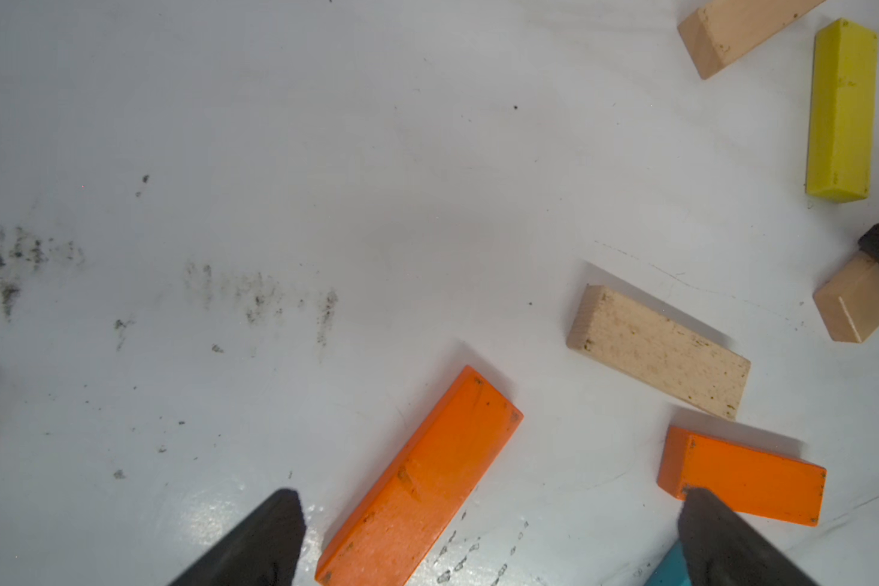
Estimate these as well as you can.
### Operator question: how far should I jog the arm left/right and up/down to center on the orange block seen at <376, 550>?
left: 0.043 meters, then down: 0.059 meters

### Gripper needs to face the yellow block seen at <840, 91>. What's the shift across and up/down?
right: 0.185 meters, then up: 0.077 meters

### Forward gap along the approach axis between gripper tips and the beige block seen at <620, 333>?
roughly 0.086 meters

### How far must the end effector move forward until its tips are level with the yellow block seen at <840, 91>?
roughly 0.173 meters

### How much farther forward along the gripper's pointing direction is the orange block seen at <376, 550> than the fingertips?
roughly 0.028 meters

